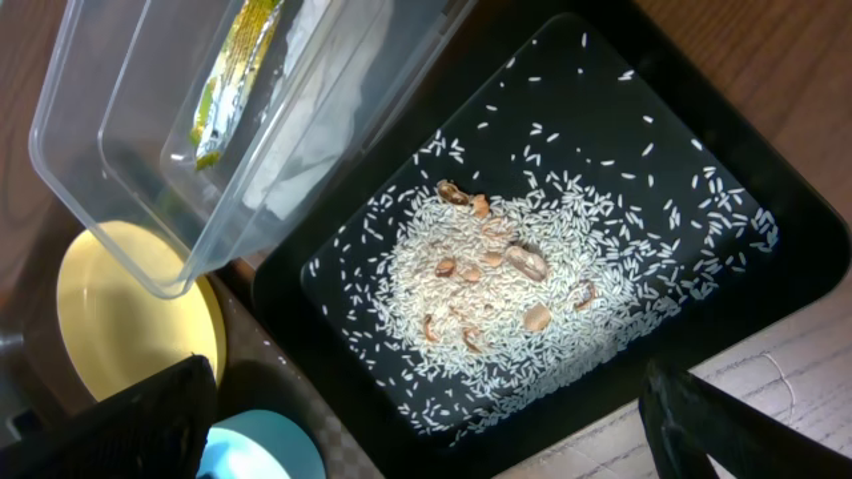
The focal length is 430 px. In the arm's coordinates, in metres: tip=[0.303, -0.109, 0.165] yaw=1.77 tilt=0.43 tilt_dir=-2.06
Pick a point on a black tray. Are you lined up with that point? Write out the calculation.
Black tray: at (796, 273)
Where the gripper would land: (521, 253)
Gap right in the image: about 0.129 m
Gap up in the image: about 0.002 m
Image right, in the arm's axes = (cos(yaw), sin(yaw)) = (cos(1.77), sin(1.77)) = (-0.198, 0.980)
Image up, in the arm's axes = (-sin(yaw), cos(yaw)) = (-0.980, -0.198)
Move = gap right * image right + gap up * image up = 0.129 * (-0.198, 0.980) + 0.002 * (-0.980, -0.198) = (-0.028, 0.126) m
Goal = tip + move = (0.303, -0.109) + (-0.028, 0.126) = (0.275, 0.017) m
Distance to move = sqrt((-0.028)^2 + 0.126^2) = 0.129 m
Lined up (within 0.02 m)? 0.129 >= 0.02, so no
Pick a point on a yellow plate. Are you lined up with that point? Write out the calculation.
Yellow plate: at (131, 331)
Where the gripper would land: (521, 253)
Gap right in the image: about -0.334 m
Gap up in the image: about -0.094 m
Image right, in the arm's axes = (cos(yaw), sin(yaw)) = (cos(1.77), sin(1.77)) = (-0.198, 0.980)
Image up, in the arm's axes = (-sin(yaw), cos(yaw)) = (-0.980, -0.198)
Move = gap right * image right + gap up * image up = -0.334 * (-0.198, 0.980) + (-0.094) * (-0.980, -0.198) = (0.158, -0.309) m
Goal = tip + move = (0.303, -0.109) + (0.158, -0.309) = (0.461, -0.418) m
Distance to move = sqrt(0.158^2 + (-0.309)^2) = 0.347 m
Lined up (within 0.02 m)? 0.347 >= 0.02, so no
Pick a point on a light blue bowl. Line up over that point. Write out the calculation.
Light blue bowl: at (258, 445)
Where the gripper would land: (521, 253)
Gap right in the image: about -0.166 m
Gap up in the image: about -0.138 m
Image right, in the arm's axes = (cos(yaw), sin(yaw)) = (cos(1.77), sin(1.77)) = (-0.198, 0.980)
Image up, in the arm's axes = (-sin(yaw), cos(yaw)) = (-0.980, -0.198)
Move = gap right * image right + gap up * image up = -0.166 * (-0.198, 0.980) + (-0.138) * (-0.980, -0.198) = (0.168, -0.135) m
Goal = tip + move = (0.303, -0.109) + (0.168, -0.135) = (0.471, -0.244) m
Distance to move = sqrt(0.168^2 + (-0.135)^2) = 0.216 m
Already lined up (within 0.02 m)? 0.216 >= 0.02, so no
